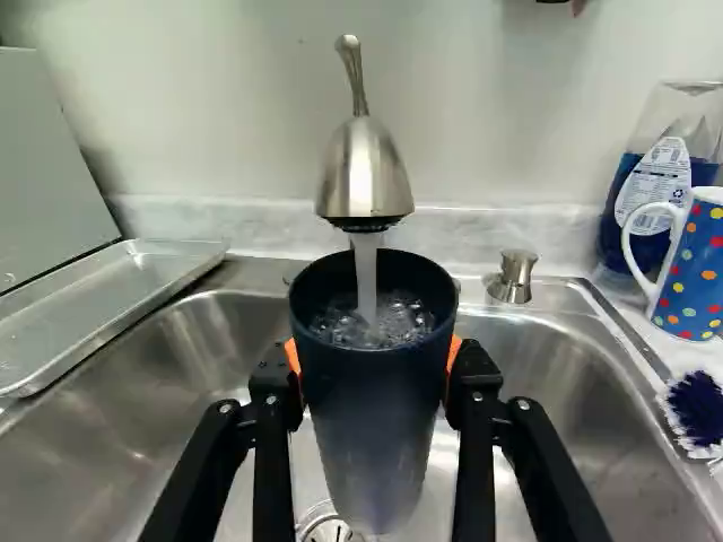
(1) Please give distance of the sink @ (552,388) from the tap @ (365,182). Roughly is fine.
Solution: 14 inches
(2) For the point at (652,50) and the tap @ (365,182), which is farther from the camera?
Solution: The point at (652,50)
(3) Estimate depth: the sink @ (552,388). Roughly is fine.
Solution: 13 inches
(4) Can you tell me which is farther away, the point at (566,97) or the point at (180,490)?
Solution: The point at (566,97)
(5) How far into the scene is the shiny tray @ (102,299), counting from the camera? Roughly is fine.
Solution: 15 inches
(6) For this photo, is the point at (296,75) or the point at (476,40) closer to the camera?
Solution: The point at (476,40)
(7) Estimate the camera's range to the point at (504,420). Roughly is fine.
Solution: 5 inches
(8) depth of the point at (467,194)
Roughly is fine.
Solution: 16 inches
